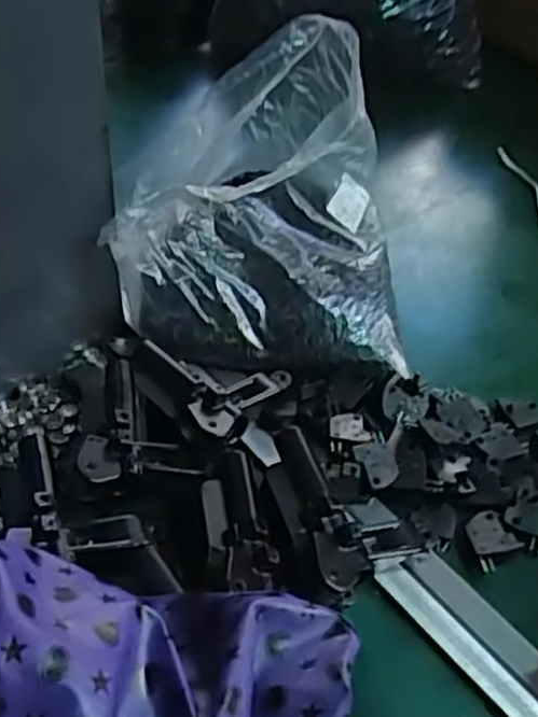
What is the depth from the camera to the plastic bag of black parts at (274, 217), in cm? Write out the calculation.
Edge pixels: (302, 16), (300, 368)
True size across the line of sight ≈ 22.1 cm
Apparent size = √((302 − 300)² + (368 − 16)²) = 352 px
Focal length ≈ 780 px
Distance = focal length × true size / apparent size = 780 × 22.1 / 352 = 49.0 cm
